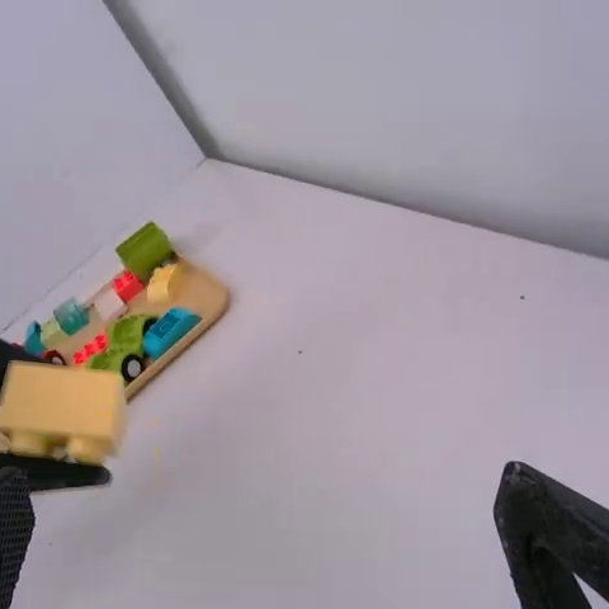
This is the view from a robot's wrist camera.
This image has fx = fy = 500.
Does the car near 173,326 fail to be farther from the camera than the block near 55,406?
No
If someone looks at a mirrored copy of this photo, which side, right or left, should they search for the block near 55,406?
Right
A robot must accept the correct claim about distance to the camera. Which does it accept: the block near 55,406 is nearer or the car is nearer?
The block is nearer
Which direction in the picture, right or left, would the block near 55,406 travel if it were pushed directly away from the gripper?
Left
